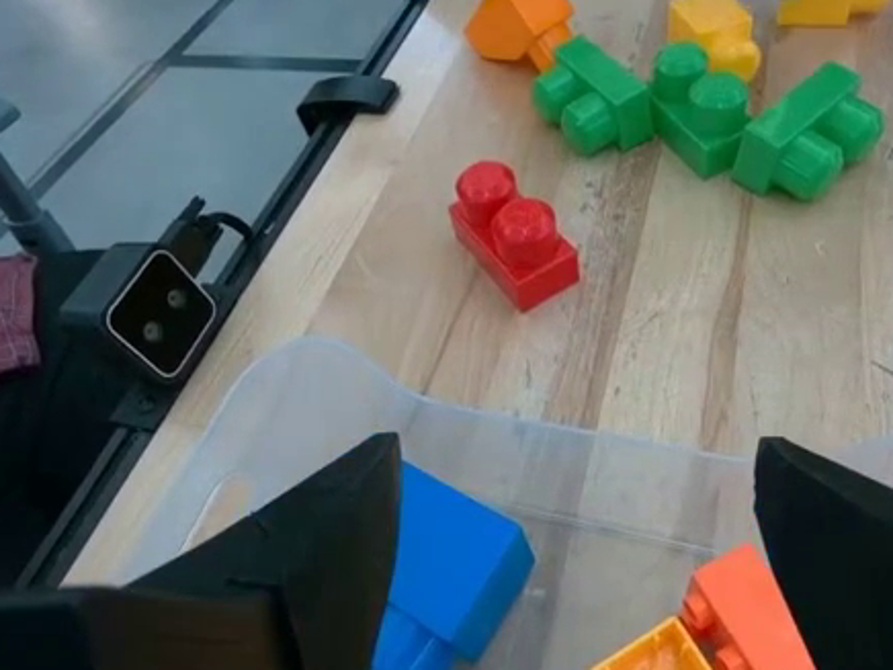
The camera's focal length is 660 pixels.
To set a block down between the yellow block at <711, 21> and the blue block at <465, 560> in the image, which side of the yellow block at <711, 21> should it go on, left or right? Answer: left
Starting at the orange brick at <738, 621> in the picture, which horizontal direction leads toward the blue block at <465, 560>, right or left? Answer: left
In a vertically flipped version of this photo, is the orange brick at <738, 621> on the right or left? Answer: right
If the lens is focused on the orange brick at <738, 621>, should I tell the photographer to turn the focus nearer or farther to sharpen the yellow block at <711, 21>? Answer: farther
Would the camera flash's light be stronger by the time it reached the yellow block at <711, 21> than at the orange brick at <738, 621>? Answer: no
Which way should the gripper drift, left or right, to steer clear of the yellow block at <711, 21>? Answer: left
